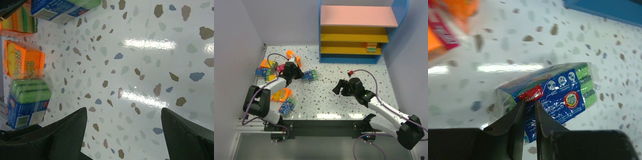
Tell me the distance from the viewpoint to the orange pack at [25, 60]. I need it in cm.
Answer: Roughly 38.3 cm.
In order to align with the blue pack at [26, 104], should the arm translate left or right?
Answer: left
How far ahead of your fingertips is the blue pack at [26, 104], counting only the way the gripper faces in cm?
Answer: About 13.0 cm, forward only.
